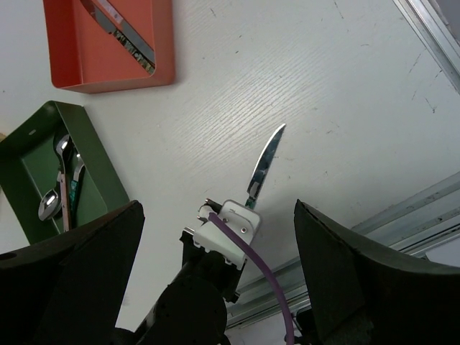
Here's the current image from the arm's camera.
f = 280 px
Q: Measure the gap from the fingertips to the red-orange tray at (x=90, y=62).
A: 44.8 cm
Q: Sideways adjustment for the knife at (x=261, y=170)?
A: right 5.1 cm
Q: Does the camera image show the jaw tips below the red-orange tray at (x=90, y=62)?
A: yes
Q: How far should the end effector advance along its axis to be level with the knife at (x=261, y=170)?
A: 18.8 cm
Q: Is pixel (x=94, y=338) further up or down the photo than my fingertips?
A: down
